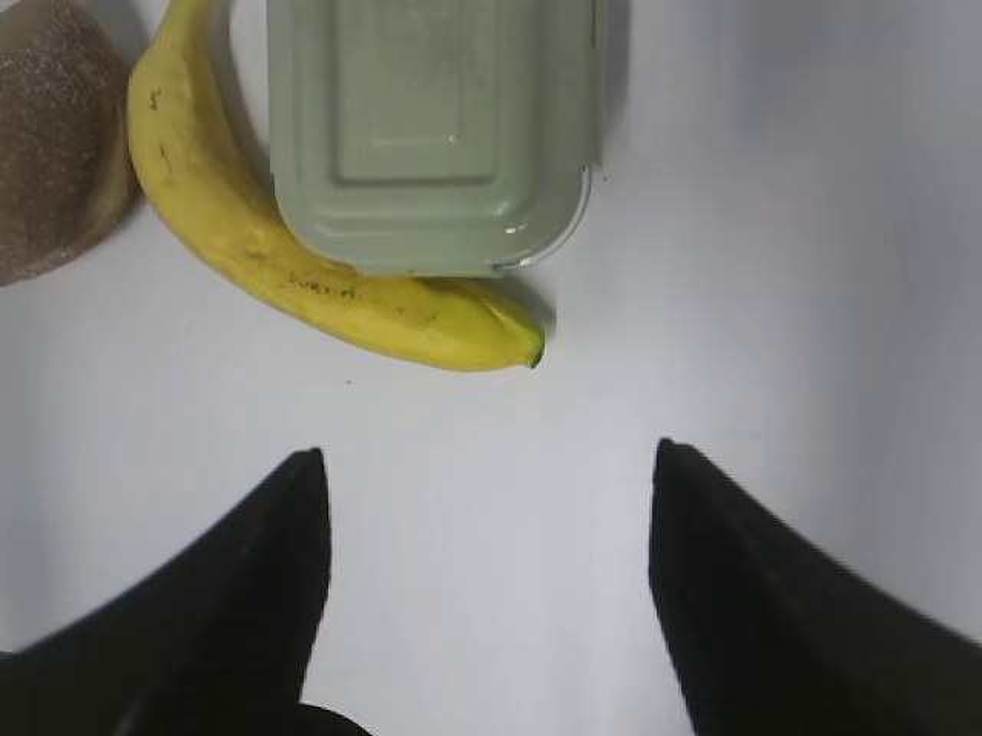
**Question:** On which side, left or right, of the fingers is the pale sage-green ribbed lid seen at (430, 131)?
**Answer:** left

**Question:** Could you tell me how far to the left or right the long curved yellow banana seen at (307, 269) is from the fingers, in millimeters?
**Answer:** 60 left

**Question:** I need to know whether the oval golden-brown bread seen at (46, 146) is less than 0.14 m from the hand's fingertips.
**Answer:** no

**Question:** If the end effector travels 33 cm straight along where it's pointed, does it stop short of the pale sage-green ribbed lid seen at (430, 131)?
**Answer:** no

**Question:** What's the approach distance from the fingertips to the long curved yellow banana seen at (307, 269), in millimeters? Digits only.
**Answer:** 155

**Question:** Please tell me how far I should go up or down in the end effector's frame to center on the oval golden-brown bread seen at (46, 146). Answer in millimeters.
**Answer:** 24 up

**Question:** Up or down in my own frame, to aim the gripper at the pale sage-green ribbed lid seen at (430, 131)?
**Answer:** up

